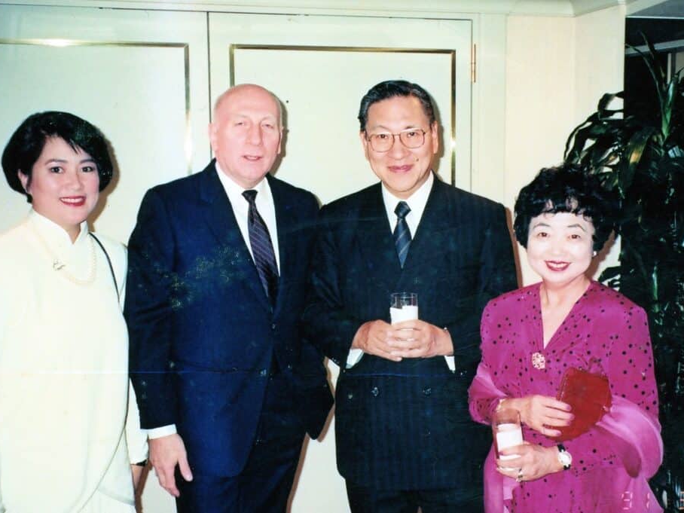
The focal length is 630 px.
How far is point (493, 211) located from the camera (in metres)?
1.82

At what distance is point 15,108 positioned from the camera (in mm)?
2237

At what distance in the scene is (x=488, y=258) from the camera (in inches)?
70.2

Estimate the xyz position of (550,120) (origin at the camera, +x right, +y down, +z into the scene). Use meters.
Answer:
(0.87, -0.57, 2.66)

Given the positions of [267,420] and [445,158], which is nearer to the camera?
[267,420]

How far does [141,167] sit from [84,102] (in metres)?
0.30

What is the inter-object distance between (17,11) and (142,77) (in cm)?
46

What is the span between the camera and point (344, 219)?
1.82 metres

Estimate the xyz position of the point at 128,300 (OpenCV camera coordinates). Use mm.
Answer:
(-598, 122, 1763)

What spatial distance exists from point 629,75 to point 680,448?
1.67 meters

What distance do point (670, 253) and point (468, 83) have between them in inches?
40.8

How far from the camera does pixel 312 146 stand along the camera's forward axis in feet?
8.26

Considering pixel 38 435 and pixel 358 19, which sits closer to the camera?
pixel 38 435

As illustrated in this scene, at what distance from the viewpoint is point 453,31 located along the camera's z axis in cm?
254

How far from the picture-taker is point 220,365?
179 cm

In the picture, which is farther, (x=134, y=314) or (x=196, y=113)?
(x=196, y=113)

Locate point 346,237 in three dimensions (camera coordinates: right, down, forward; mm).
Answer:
(11, -53, 1800)

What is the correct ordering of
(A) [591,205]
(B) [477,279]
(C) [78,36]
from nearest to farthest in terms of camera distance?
(A) [591,205]
(B) [477,279]
(C) [78,36]

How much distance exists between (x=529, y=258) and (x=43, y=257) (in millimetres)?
1277

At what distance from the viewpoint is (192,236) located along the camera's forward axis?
1.76 meters

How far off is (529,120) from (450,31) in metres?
0.49

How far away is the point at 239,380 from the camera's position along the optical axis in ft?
5.87

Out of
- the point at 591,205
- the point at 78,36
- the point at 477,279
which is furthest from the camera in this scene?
the point at 78,36
